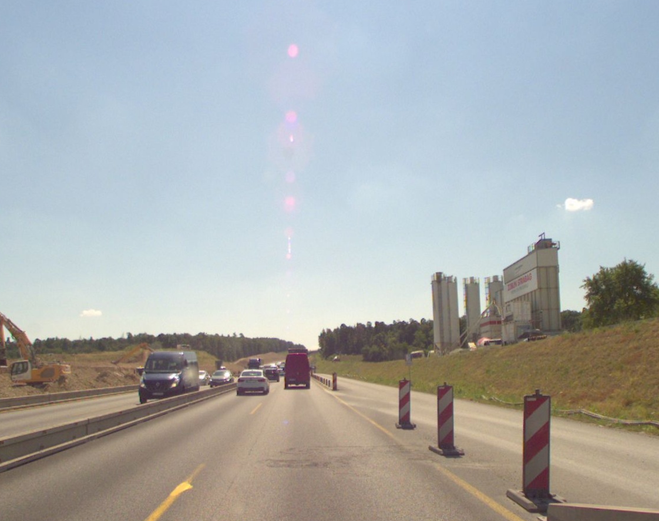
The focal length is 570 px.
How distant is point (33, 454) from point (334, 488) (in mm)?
5512

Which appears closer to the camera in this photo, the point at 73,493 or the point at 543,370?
the point at 73,493

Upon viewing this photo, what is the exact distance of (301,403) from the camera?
24.0m

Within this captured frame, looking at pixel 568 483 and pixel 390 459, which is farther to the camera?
pixel 390 459

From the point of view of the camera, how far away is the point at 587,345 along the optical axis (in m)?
30.3

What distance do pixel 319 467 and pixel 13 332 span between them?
166 ft

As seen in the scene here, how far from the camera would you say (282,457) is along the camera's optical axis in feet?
30.9

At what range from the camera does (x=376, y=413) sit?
18.7m

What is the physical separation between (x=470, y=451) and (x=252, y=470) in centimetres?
415

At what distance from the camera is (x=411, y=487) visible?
274 inches

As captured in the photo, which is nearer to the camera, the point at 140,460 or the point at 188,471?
the point at 188,471

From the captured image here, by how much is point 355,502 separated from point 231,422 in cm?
1047

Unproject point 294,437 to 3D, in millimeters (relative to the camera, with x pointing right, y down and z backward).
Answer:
(-836, 3896, -12260)

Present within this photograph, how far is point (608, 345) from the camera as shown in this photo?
90.9ft

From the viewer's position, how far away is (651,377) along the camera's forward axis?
69.4ft

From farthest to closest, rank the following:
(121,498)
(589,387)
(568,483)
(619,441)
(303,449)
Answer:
(589,387) → (619,441) → (303,449) → (568,483) → (121,498)

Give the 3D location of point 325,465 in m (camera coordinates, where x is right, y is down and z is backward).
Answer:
(-0.09, 3.14, -8.49)

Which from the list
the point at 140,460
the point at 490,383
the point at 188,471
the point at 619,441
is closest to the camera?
the point at 188,471

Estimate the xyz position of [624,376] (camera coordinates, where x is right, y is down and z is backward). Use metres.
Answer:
(11.39, 4.57, -22.89)

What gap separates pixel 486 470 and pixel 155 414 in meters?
12.3

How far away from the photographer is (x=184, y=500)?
6205 millimetres

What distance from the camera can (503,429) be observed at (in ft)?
45.2

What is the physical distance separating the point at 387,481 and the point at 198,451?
14.3 feet
